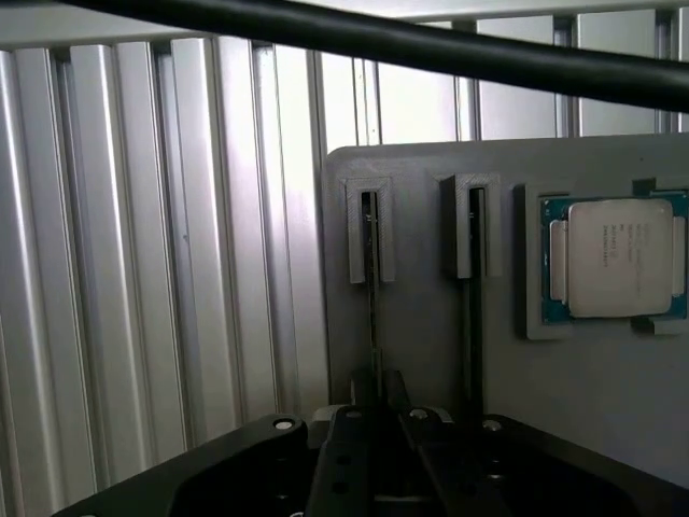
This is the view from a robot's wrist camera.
Query: Looking at this photo, which side of the silver processor chip at (612, 259) holds the ram, right or left?
Result: left
Query: If the silver processor chip at (612, 259) were in the middle of the frame, which direction, left or right, would the camera turn to put the ram there instead?
Result: left
